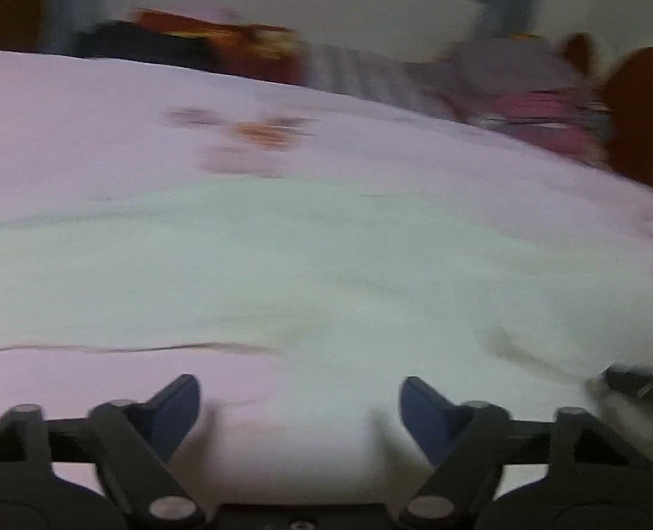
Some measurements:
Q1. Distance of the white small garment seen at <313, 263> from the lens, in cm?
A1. The distance from the camera to the white small garment seen at <313, 263> is 27.6 centimeters.

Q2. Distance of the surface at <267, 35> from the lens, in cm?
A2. The distance from the camera to the surface at <267, 35> is 117.2 centimeters.

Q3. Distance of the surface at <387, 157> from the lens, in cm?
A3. The distance from the camera to the surface at <387, 157> is 40.6 centimeters.

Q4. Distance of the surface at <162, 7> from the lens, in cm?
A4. The distance from the camera to the surface at <162, 7> is 145.9 centimeters.

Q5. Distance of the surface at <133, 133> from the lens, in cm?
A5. The distance from the camera to the surface at <133, 133> is 33.7 centimeters.

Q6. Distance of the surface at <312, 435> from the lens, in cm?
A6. The distance from the camera to the surface at <312, 435> is 19.2 centimeters.

